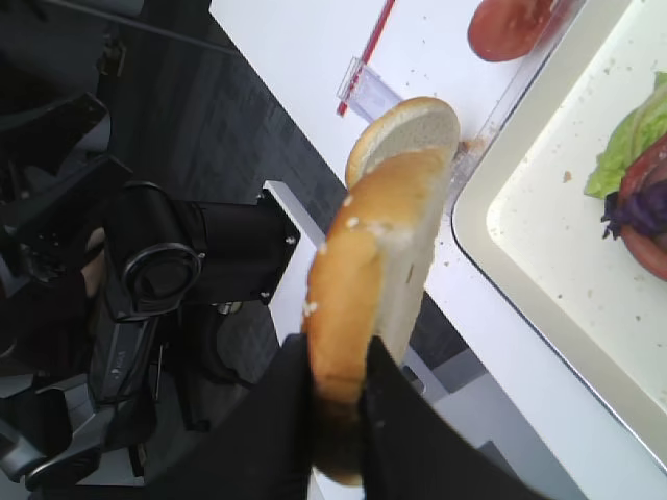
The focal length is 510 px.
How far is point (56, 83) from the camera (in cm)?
327.0
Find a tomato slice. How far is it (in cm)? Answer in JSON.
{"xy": [505, 28], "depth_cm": 29.2}
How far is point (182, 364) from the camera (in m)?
2.273
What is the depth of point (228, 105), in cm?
229.4
